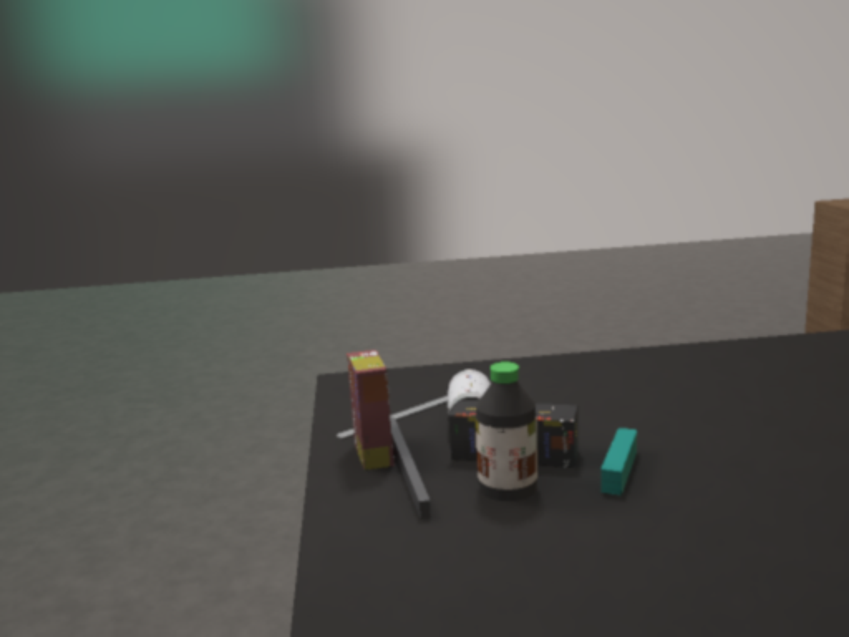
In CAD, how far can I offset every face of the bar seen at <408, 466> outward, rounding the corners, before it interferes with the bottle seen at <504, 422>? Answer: ~7 centimetres
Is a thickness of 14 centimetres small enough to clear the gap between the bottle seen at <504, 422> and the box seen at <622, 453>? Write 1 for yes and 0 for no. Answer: 0
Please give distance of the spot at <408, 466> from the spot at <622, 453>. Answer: ~25 centimetres
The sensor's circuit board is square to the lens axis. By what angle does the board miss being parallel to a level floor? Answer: ~74 deg
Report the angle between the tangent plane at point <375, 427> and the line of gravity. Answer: ~0 deg
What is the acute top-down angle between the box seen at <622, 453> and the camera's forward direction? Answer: ~23 deg
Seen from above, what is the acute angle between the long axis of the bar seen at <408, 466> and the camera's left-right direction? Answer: ~79 deg
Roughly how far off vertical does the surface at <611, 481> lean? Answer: ~0 deg
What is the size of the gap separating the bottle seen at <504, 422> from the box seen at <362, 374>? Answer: ~12 centimetres
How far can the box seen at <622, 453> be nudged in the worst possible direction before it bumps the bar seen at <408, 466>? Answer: ~19 centimetres
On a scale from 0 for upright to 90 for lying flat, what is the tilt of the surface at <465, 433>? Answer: ~0 deg
